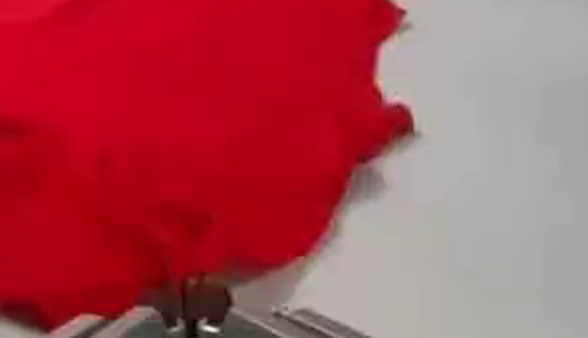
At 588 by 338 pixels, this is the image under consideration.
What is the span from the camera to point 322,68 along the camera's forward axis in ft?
1.41

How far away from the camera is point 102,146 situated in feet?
1.01

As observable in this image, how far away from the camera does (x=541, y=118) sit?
430 millimetres

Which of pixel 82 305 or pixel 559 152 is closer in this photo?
pixel 82 305

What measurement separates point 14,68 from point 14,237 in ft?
0.52

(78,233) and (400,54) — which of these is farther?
(400,54)

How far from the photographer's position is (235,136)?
0.34 metres

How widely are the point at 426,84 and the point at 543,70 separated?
0.336ft

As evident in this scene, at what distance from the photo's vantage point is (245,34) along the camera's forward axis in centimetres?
46.3

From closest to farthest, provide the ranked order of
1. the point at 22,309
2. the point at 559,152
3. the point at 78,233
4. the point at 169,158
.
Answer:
the point at 22,309 < the point at 78,233 < the point at 169,158 < the point at 559,152

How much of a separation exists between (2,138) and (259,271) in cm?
14.3

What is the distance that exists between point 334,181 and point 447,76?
18.0 centimetres

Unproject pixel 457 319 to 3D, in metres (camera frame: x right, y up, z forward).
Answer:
(0.059, -0.056, 0.261)

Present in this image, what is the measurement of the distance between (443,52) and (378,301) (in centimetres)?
28.4

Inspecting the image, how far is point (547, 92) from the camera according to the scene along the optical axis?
1.528 ft

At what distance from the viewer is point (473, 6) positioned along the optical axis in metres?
0.61

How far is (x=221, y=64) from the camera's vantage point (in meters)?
0.42

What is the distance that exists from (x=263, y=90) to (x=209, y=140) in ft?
0.24

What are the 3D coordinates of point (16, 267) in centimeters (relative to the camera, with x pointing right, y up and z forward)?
(-10.3, -3.7, 23.1)

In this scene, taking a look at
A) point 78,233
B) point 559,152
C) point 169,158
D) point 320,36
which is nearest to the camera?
point 78,233

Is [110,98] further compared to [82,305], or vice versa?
[110,98]

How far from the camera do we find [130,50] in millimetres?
414

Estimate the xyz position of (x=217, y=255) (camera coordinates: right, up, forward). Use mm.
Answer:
(-31, -34, 259)
